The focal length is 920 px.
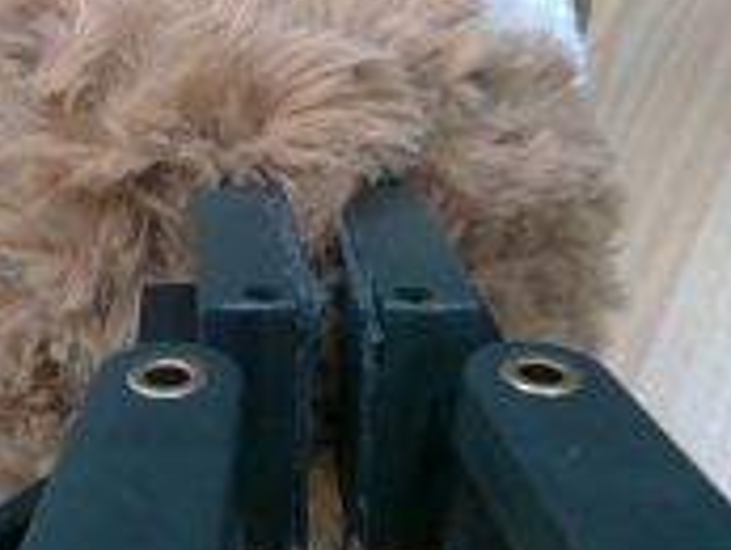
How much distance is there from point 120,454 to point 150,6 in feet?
0.226

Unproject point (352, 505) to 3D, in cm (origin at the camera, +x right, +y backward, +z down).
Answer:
(-0.2, -9.3, 2.3)

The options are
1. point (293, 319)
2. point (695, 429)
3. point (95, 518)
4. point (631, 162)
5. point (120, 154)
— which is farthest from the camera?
point (631, 162)

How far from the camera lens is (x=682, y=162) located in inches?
8.99

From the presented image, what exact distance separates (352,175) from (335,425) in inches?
1.12

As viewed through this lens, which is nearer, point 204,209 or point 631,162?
point 204,209

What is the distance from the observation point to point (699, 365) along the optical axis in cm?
19.8

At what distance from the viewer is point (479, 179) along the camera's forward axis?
4.56 inches

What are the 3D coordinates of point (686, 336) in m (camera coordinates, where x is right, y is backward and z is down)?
(0.066, -0.202, 0.013)

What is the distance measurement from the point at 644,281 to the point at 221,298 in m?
0.148

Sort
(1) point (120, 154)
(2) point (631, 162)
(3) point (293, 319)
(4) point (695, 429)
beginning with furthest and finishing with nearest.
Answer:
(2) point (631, 162)
(4) point (695, 429)
(1) point (120, 154)
(3) point (293, 319)

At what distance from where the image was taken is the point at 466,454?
80mm

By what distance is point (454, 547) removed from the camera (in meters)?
0.086

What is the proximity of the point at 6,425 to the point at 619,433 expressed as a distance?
0.264 feet

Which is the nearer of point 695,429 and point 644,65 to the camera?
point 695,429

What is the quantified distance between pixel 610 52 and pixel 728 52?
2.8 cm

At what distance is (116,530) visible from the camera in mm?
59

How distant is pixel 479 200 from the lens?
11.5 cm

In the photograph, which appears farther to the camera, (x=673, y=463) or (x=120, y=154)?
(x=120, y=154)

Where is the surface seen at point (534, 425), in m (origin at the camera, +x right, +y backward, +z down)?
(0.013, -0.073, 0.012)

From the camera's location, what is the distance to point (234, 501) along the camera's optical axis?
0.064 m

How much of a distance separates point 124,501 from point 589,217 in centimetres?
8.0

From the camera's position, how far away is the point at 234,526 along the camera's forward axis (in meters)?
0.065
